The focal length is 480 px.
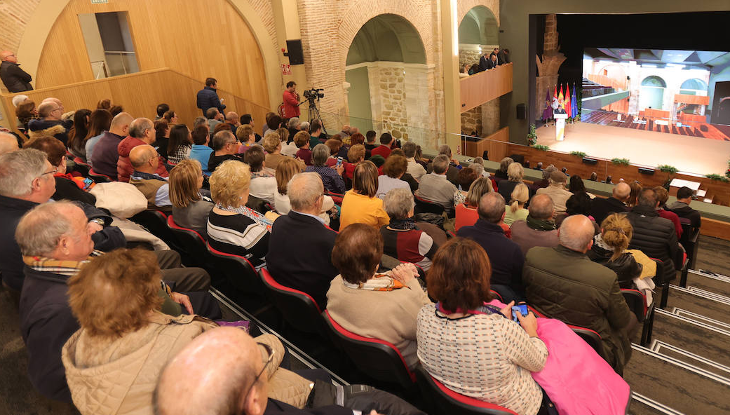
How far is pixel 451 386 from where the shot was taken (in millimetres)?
2142

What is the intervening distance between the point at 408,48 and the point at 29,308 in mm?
13738

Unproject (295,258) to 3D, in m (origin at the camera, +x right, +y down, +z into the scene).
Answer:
(-0.41, 0.30, 2.93)

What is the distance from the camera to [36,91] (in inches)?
298

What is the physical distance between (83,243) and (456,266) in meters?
1.66

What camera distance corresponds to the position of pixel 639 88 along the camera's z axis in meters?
16.5

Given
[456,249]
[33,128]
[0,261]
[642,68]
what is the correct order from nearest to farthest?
1. [456,249]
2. [0,261]
3. [33,128]
4. [642,68]

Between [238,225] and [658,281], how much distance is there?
355cm

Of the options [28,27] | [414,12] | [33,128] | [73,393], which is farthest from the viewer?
[414,12]

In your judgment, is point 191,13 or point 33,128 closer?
point 33,128

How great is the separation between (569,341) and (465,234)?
1236 mm

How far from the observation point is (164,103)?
30.7 ft

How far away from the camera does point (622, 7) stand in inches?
536

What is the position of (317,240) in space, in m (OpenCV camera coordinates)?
(-0.28, 0.19, 2.91)

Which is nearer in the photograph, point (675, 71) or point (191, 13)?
point (191, 13)

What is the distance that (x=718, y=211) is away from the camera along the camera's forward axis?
248 inches

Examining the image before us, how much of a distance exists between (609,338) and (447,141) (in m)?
8.16

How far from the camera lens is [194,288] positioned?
127 inches

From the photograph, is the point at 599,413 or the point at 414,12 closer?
the point at 599,413

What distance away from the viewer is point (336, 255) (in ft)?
7.90

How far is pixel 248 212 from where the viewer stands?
3520 mm

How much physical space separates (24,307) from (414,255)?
2253mm

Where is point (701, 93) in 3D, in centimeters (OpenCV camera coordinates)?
(1097, -372, 1492)
